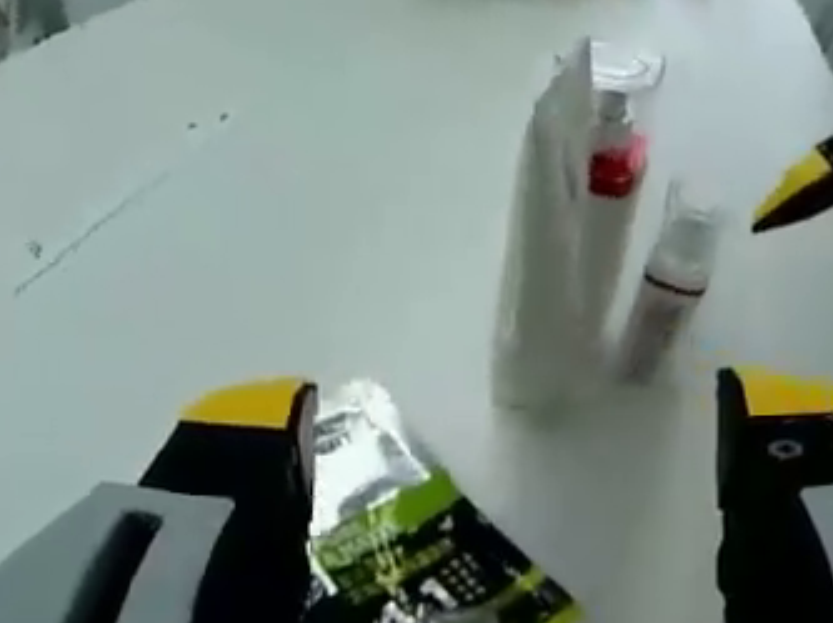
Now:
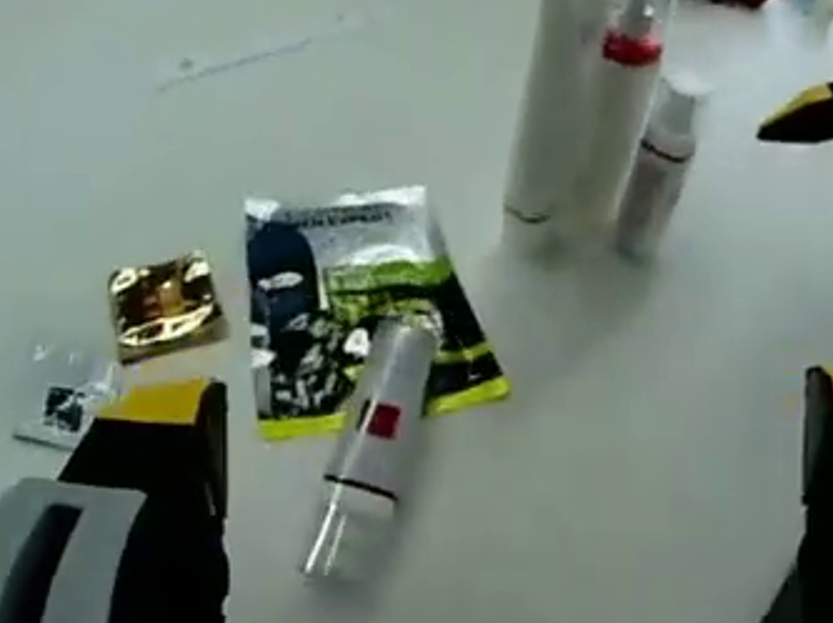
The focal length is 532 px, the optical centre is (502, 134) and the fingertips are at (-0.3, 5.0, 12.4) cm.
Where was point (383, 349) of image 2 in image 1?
out of view
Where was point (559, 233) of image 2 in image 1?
[559, 389]
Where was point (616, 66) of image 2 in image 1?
[609, 200]
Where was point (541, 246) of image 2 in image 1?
[542, 407]
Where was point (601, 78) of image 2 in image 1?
[592, 215]
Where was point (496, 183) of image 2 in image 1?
[477, 362]
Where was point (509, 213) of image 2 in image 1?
[502, 406]
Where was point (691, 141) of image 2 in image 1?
[706, 270]
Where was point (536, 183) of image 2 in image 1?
[530, 356]
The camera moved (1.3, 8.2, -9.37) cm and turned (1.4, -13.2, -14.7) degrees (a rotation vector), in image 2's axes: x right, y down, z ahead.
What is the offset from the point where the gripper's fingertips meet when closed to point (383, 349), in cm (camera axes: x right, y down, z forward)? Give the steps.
In image 1: out of view, so can't triangulate
Depth by eye ~ 21.2 cm
Right of the camera ~ -5.1 cm
Down from the camera ~ 9.2 cm
Offset = (right, down, depth) - fingertips = (-5.1, 9.2, 21.2) - (-0.3, 5.0, 12.4) = (-4.8, 4.2, 8.8) cm
Is that point where the fingertips would close? no
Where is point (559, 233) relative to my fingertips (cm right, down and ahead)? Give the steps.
In image 1: (559, 389)
Lens distortion: too large to triangulate
Depth by eye ~ 32.1 cm
Right of the camera = (x - centre x) * depth / focal length = (559 - 502) * 32.1 / 532 = 3.4 cm
Down from the camera = (y - centre y) * depth / focal length = (233 - 134) * 32.1 / 532 = 6.0 cm
Offset = (right, down, depth) - fingertips = (3.4, 6.0, 32.1) - (-0.3, 5.0, 12.4) = (3.7, 1.0, 19.7) cm
Is that point where the fingertips would close? no
